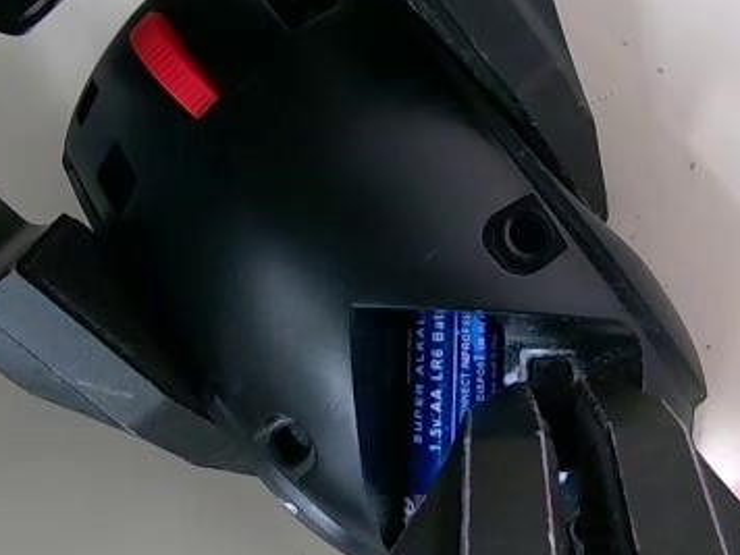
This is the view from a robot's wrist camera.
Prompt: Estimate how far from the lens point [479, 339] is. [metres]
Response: 0.108

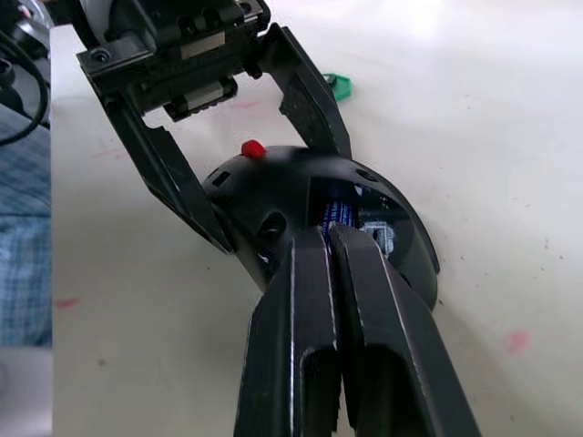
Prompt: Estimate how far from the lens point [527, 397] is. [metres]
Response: 0.088

